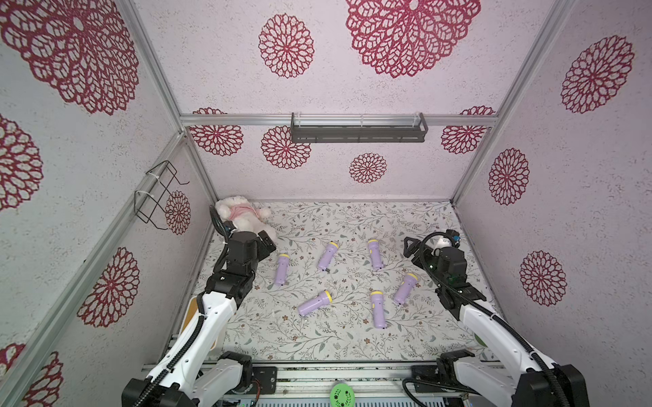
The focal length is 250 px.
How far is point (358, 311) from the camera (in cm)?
89.2
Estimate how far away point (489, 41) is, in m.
0.773
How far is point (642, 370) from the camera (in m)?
0.546
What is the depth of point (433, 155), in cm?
109.5
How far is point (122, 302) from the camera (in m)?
0.705
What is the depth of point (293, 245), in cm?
107.8
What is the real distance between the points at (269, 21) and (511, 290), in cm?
118.8
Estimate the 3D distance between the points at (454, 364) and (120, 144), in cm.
106.2
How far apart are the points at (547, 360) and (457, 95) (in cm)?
83.7
